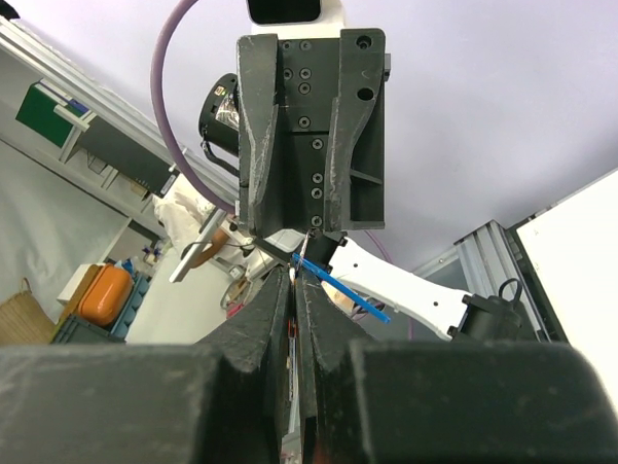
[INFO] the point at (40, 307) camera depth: 210 cm.
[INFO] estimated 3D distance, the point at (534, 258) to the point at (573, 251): 6 cm.
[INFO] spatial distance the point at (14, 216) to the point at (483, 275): 281 cm.
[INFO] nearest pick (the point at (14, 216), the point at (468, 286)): The point at (468, 286).
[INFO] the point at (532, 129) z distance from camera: 66 cm.
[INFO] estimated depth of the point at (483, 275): 74 cm.
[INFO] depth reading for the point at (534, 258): 68 cm.
